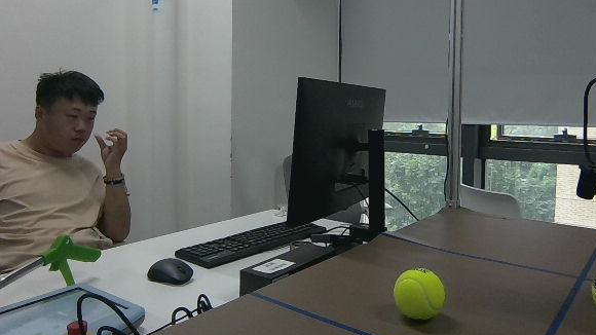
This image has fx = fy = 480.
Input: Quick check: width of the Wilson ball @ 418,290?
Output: 6.8 cm.
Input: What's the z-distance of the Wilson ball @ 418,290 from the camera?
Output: 62.9 cm.
